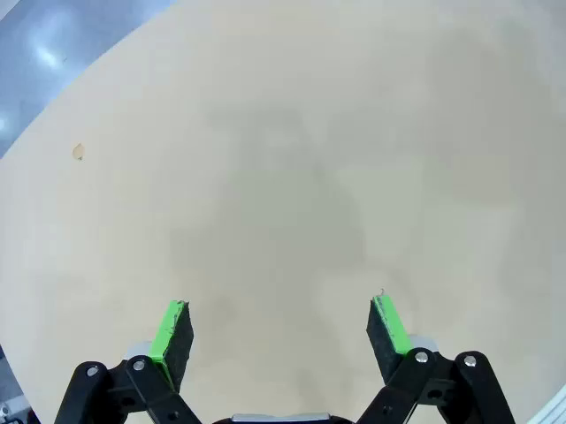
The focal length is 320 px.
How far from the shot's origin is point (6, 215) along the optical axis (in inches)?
11.53

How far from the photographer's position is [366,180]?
0.255 meters

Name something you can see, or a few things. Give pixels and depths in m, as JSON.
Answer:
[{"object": "beige desk", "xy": [283, 132], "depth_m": 0.267}]

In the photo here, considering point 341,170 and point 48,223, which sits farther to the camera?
point 48,223

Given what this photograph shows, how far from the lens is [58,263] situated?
0.276m

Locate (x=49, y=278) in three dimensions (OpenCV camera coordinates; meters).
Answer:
(-0.249, 0.066, 0.275)

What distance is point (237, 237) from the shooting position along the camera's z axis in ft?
0.852

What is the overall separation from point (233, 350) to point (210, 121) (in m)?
0.200

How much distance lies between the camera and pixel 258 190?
0.263 m

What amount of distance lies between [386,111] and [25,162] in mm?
408

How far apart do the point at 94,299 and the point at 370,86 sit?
328mm

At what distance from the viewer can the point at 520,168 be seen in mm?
240

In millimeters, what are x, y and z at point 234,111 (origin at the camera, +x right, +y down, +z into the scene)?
(-42, -94, 274)

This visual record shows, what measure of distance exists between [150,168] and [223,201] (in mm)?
79

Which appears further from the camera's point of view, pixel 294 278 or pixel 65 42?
pixel 65 42

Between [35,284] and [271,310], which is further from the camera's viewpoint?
[35,284]

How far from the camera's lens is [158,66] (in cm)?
29.1

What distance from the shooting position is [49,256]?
10.95 inches
